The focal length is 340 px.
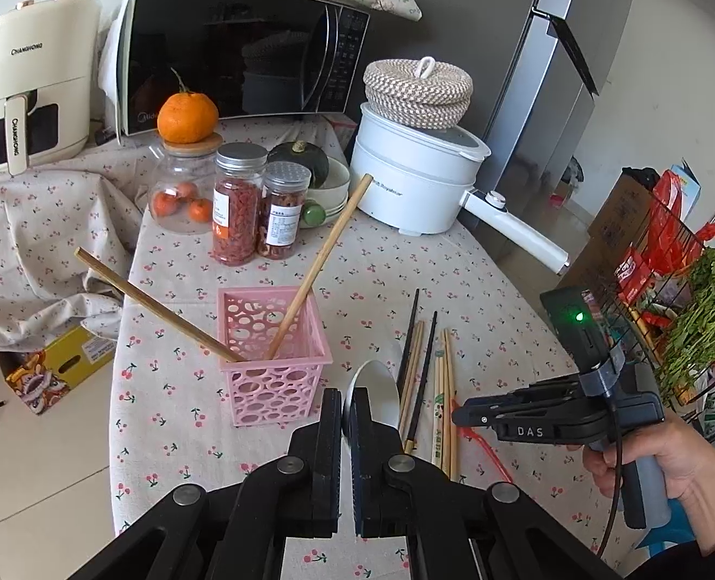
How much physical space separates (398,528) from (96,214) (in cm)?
57.1

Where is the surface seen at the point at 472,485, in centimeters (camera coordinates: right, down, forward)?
(11.4, 18.7, 26.9)

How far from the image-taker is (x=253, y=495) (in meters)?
0.062

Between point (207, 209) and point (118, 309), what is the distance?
26.1 centimetres

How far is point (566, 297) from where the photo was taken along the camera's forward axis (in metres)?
0.186

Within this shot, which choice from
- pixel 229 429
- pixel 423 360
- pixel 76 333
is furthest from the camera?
pixel 76 333

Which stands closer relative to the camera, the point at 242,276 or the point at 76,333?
the point at 242,276

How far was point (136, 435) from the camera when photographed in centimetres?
22.2

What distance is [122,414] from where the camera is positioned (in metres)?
0.231

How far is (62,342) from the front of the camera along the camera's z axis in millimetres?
422

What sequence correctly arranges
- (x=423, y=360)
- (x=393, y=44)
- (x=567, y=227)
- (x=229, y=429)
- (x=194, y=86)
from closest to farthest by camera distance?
(x=229, y=429) < (x=423, y=360) < (x=194, y=86) < (x=393, y=44) < (x=567, y=227)

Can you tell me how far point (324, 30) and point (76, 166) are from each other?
0.488 metres

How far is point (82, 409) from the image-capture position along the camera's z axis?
45.8cm

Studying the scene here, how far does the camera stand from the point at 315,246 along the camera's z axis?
48.3 centimetres

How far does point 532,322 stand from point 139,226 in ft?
2.263

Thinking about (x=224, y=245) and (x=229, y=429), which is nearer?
(x=229, y=429)

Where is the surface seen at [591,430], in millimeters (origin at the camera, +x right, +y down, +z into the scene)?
(154, 87, 163)

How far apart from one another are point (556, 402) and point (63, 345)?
2.344 ft

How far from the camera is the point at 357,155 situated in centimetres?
54.0

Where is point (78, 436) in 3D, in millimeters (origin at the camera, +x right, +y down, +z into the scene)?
(-530, 268, 418)

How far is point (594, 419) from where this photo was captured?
164mm

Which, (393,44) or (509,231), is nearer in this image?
(509,231)

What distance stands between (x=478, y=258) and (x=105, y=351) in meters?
0.757
